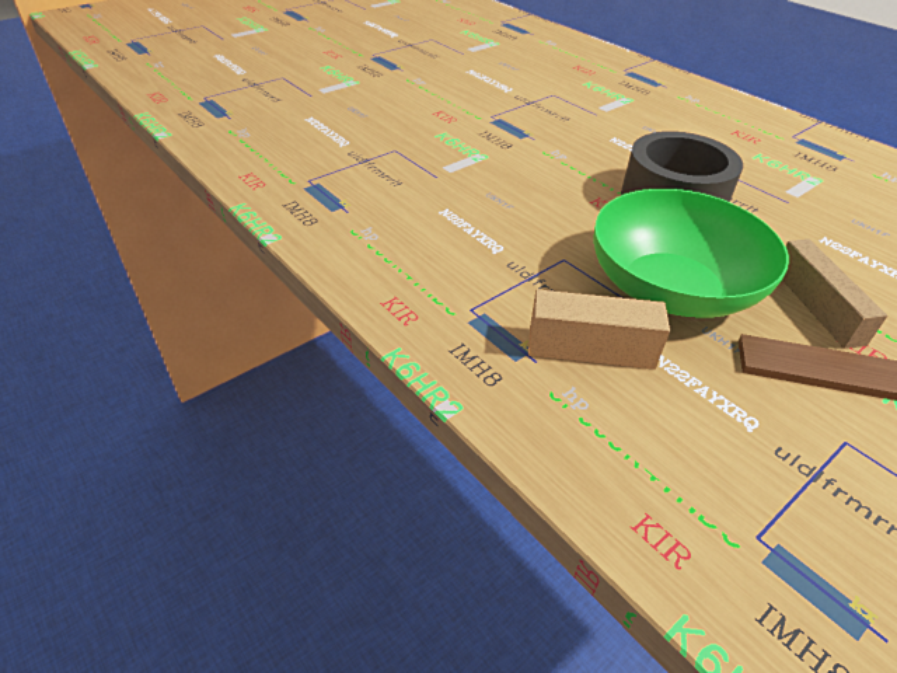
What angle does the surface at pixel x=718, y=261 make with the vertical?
60°
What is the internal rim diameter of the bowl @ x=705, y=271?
14.4 centimetres
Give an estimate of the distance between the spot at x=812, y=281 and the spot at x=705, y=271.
7.9 centimetres
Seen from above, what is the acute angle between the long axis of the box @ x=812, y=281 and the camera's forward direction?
12°
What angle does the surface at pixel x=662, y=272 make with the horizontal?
0°
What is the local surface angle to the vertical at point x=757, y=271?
43°
